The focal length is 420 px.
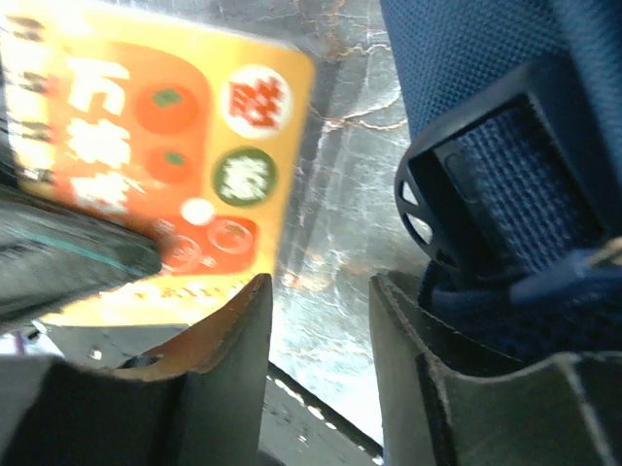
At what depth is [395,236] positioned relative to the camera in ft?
0.48

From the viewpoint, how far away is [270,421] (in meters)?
0.20

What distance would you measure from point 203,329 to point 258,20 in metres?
0.13

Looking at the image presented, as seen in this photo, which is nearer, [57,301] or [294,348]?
[57,301]

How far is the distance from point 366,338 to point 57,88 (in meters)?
0.13

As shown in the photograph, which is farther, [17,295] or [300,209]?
[300,209]

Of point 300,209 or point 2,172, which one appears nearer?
point 2,172

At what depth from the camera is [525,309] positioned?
0.07m

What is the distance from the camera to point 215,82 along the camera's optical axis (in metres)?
0.12

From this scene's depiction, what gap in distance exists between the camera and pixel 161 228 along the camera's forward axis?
0.14 meters

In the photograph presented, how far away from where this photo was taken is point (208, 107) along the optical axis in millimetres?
125

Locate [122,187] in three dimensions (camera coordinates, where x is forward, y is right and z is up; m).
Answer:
(0.130, -0.057, 0.014)

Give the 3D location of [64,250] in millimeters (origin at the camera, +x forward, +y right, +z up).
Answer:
(126, -73, -5)

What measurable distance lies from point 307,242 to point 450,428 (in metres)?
0.12

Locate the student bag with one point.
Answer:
(499,58)

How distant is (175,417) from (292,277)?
126 mm

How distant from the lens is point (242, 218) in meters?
0.15

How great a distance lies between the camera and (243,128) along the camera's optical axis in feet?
0.43
